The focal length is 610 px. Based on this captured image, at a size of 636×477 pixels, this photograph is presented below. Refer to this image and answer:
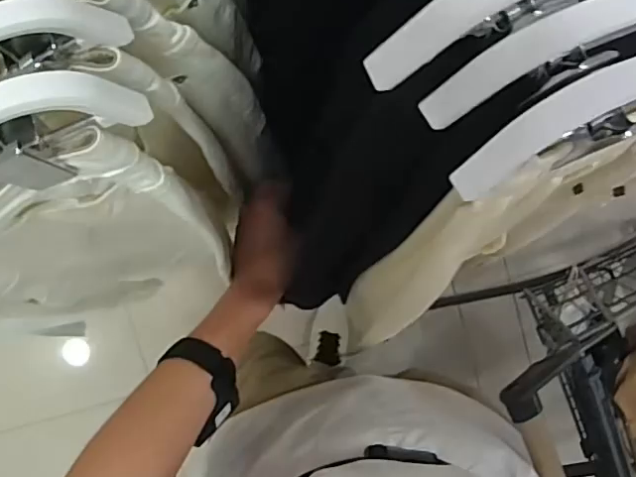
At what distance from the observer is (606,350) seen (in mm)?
914

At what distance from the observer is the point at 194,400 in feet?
1.597

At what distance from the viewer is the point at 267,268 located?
0.586 meters

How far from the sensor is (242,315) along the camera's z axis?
54.2 cm

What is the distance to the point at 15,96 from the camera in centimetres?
16.8
